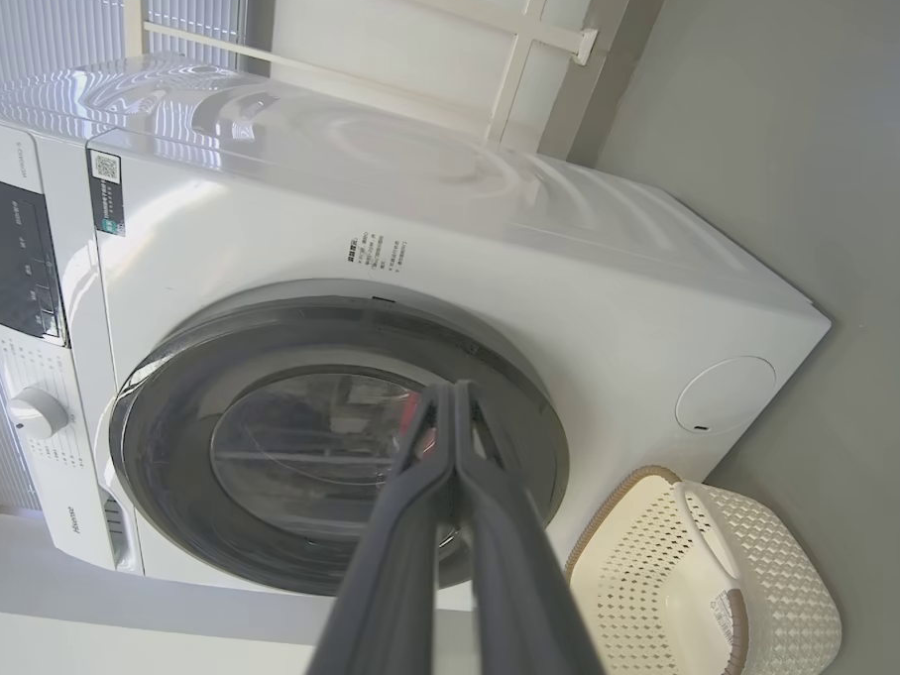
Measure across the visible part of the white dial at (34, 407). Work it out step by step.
True span ≈ 5.3 cm
Edge pixels: (22, 389), (52, 435)
Span in the image = √((52 - 22)² + (435 - 389)²) = 55 px
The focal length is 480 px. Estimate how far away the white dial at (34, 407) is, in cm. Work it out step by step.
Distance = focal length × true span / span in the image = 480 × 5.3 / 55 = 46.3 cm
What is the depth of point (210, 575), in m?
0.609
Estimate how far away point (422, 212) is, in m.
0.371
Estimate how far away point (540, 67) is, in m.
0.991
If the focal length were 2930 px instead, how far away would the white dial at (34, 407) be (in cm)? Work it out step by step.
Distance = focal length × true span / span in the image = 2930 × 5.3 / 55 = 282.3 cm
